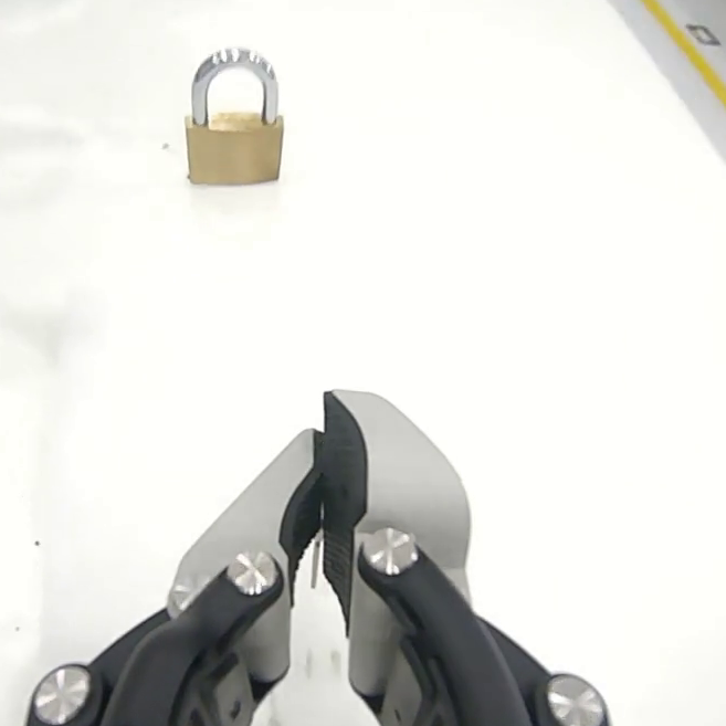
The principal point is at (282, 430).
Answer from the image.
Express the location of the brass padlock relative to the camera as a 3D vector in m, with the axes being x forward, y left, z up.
(0.245, 0.030, 0.129)
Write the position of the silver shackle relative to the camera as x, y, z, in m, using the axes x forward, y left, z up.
(0.216, 0.026, 0.152)
